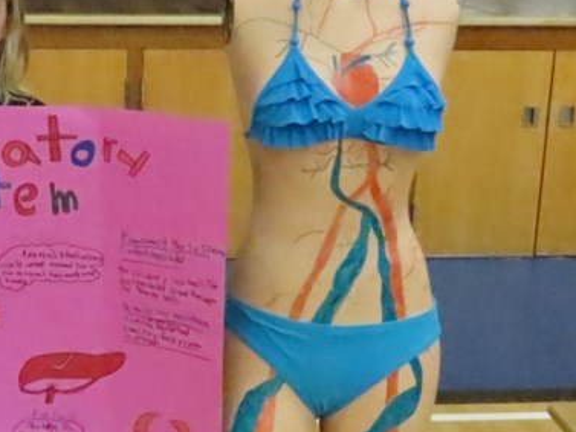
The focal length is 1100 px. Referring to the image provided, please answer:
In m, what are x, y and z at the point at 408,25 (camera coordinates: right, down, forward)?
(0.15, -0.25, 1.44)

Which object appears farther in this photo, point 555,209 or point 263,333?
point 555,209

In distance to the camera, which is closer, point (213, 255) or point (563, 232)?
point (213, 255)

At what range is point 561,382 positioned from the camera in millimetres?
3451

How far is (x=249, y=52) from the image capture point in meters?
1.42

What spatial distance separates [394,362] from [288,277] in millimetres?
171

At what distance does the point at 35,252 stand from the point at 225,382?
0.33 m

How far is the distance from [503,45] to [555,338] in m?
1.13

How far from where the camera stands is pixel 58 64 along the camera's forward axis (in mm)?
4012

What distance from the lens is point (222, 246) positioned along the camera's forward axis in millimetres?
1263

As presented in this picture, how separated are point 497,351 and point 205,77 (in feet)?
4.63

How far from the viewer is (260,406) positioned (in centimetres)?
141

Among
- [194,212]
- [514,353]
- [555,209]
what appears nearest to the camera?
[194,212]

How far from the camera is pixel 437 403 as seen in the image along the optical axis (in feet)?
10.8

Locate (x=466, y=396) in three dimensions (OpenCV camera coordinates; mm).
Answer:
(502, 513, 3309)

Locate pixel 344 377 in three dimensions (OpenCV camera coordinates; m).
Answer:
(0.07, 0.20, 1.42)

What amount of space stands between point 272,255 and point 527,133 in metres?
3.05

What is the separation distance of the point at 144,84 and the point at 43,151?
288 cm

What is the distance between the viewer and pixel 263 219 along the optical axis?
4.77ft

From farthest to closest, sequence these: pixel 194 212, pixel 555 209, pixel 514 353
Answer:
pixel 555 209
pixel 514 353
pixel 194 212

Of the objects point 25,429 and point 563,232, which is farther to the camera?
point 563,232

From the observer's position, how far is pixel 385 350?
1.43m

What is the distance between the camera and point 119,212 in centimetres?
126
